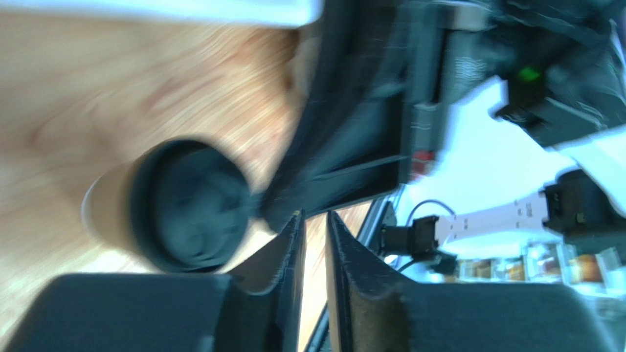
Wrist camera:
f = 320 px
[request] How much farther away does the spot at pixel (63, 218) sit than the spot at pixel (371, 108)?
[reply] Approximately 66 mm
[request] From where this photo was taken, how far away is the spot at pixel (14, 162)?
[reply] Approximately 194 mm
[request] Which is further off, the spot at pixel (599, 196) or the spot at pixel (414, 112)?
[reply] The spot at pixel (599, 196)
[request] Work out how far the spot at pixel (371, 108) is from the spot at pixel (14, 162).
[reply] Approximately 218 mm
[request] For the spot at pixel (602, 103) and the spot at pixel (267, 256), whose distance to the camera is larger?
[reply] The spot at pixel (602, 103)
